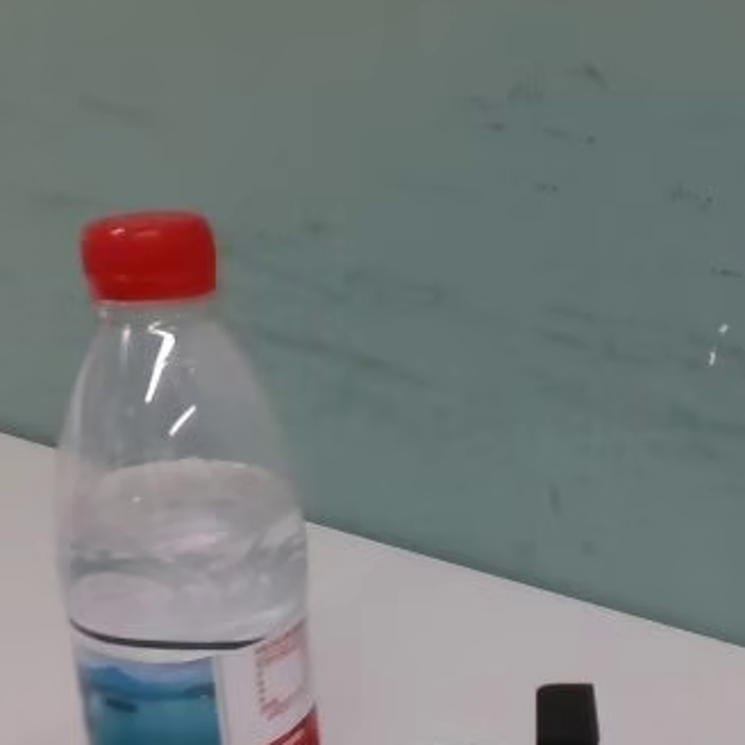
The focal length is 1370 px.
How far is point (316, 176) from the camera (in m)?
0.680
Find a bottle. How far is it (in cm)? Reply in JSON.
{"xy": [180, 528], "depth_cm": 34.3}
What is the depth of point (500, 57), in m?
0.598
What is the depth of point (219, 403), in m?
0.348
